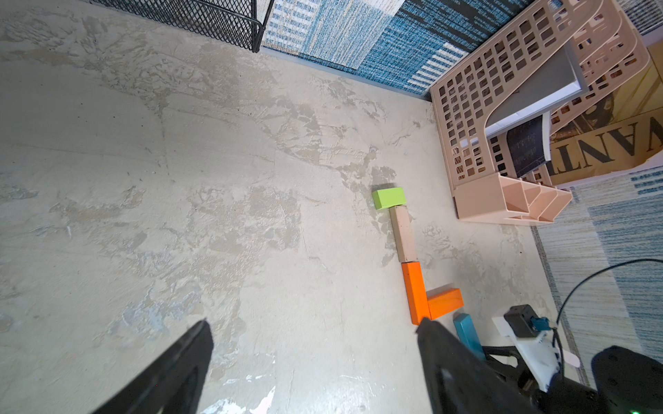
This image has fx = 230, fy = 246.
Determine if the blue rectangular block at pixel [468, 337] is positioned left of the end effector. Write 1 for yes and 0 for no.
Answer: 0
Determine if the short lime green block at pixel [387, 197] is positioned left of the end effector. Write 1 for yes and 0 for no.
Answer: 0
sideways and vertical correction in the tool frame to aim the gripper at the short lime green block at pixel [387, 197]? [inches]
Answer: It's 4.3 in to the right and 3.3 in down in the gripper's frame.
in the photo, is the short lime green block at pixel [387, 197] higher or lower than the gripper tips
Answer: The short lime green block at pixel [387, 197] is higher in the photo.
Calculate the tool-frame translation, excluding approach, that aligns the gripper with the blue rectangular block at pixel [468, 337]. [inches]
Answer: The sideways and vertical offset from the gripper's axis to the blue rectangular block at pixel [468, 337] is 9.9 in to the right and 11.5 in down.
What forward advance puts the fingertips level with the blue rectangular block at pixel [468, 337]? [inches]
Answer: Looks like 7.8 in.
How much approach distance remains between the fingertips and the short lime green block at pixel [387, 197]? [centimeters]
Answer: Estimated 29.2 cm.
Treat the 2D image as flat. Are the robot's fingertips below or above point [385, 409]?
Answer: In the 2D image, the robot's fingertips are above point [385, 409].
